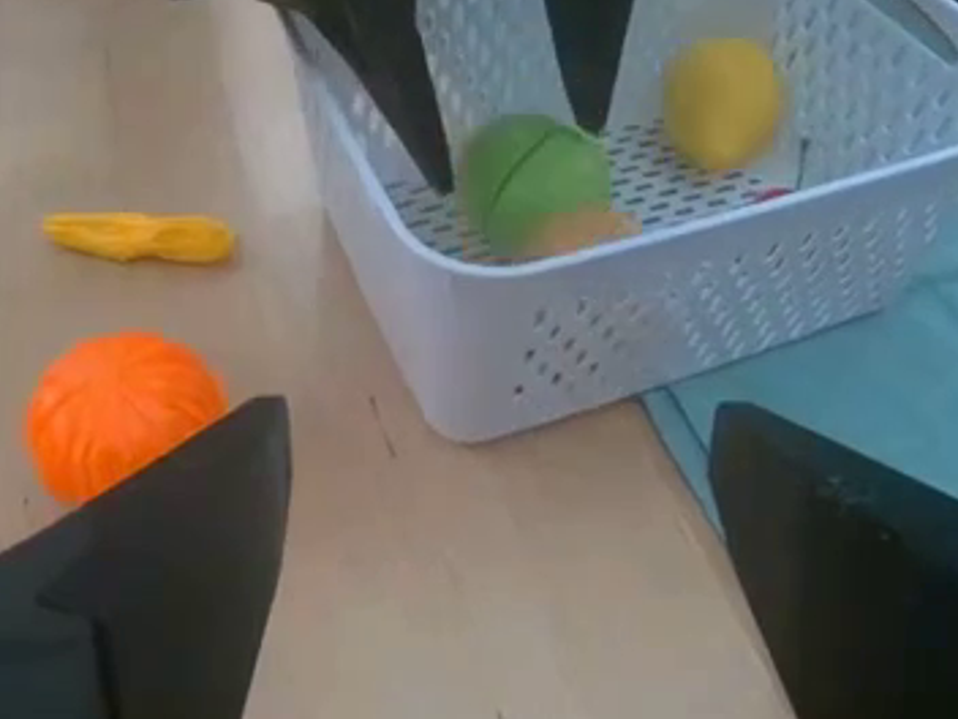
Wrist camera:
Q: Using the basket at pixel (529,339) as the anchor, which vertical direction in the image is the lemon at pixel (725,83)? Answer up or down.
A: up
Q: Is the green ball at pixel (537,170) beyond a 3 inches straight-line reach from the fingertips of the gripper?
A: yes
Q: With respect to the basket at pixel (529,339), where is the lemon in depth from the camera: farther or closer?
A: farther
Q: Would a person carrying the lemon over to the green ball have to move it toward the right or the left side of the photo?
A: left
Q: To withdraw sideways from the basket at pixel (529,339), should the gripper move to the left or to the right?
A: left
